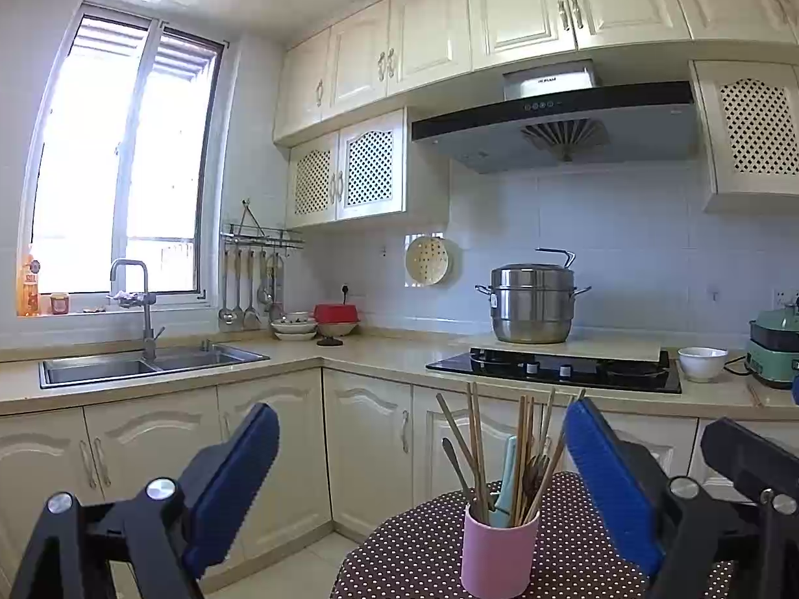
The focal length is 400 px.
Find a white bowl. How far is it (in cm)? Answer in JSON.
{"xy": [703, 363], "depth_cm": 87.0}
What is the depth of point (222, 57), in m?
1.533
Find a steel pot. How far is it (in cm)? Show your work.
Location: (530, 298)
Endpoints: (492, 321), (573, 284)
Size in pixels = sqrt((573 - 492)^2 + (321 - 284)^2) = 89 px
True size ≈ 27.8 cm
Depth = focal length * true size / size in pixels = 400 * 27.8 / 89 = 124.9 cm
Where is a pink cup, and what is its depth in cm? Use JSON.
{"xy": [498, 556], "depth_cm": 32.5}
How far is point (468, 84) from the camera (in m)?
1.275
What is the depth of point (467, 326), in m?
1.635
